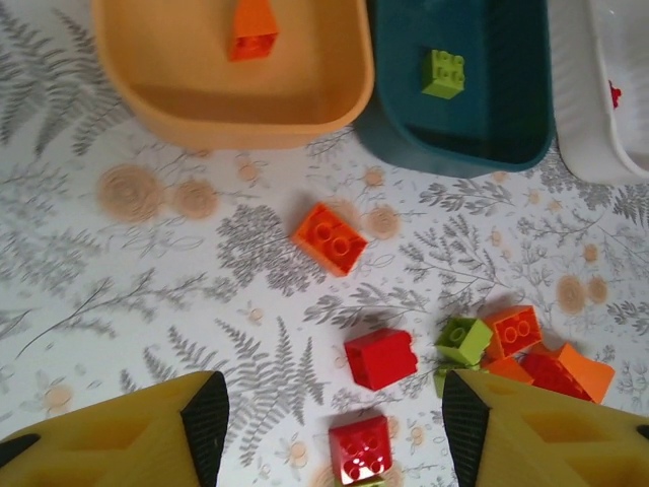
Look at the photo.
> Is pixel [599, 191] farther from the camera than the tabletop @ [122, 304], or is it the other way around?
Pixel [599, 191].
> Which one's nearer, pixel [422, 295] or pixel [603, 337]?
Pixel [422, 295].
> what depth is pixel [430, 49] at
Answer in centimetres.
Around 36.5 centimeters.
